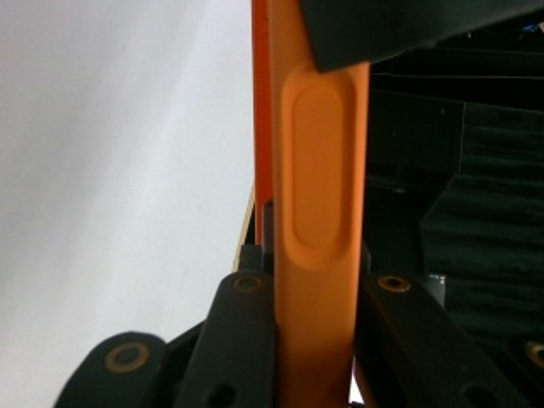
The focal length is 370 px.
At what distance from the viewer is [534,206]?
2090 mm

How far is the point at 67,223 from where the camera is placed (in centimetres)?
18.3

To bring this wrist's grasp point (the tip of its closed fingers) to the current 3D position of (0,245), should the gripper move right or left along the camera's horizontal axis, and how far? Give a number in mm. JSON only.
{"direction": "left", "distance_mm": 120}

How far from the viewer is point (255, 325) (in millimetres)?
64

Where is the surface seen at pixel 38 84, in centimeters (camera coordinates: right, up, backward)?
(-10.0, 5.1, -15.6)

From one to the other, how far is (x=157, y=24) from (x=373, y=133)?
1428 millimetres

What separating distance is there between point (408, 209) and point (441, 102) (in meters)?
0.70

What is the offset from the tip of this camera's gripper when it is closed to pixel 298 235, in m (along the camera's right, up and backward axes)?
(-0.004, 0.001, 0.054)

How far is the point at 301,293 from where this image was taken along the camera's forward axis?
0.06m

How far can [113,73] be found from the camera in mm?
200

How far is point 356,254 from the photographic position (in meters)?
0.06

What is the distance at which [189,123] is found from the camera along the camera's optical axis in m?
0.30

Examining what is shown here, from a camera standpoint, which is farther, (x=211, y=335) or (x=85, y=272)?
(x=85, y=272)

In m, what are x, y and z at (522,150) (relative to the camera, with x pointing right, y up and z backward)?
(1.478, 0.316, -2.169)

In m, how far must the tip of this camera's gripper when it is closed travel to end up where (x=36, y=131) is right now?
0.12

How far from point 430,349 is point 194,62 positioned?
0.913 feet

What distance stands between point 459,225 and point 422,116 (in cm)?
87.8

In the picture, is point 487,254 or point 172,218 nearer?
point 172,218

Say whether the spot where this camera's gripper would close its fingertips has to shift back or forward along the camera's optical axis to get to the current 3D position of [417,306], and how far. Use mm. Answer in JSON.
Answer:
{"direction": "back", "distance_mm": 44}

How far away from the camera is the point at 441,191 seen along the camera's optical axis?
5.423 feet

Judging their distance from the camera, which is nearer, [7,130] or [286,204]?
[286,204]

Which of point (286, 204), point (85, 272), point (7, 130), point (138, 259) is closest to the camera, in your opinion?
point (286, 204)

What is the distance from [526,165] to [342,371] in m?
2.56

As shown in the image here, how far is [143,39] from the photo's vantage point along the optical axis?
0.727 feet

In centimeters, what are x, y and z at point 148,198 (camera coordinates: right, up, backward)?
(-8.5, 0.4, -25.3)

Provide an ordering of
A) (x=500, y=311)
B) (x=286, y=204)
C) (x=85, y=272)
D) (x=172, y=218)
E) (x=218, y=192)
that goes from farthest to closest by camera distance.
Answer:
(x=500, y=311) > (x=218, y=192) > (x=172, y=218) > (x=85, y=272) > (x=286, y=204)

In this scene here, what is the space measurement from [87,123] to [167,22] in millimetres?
99
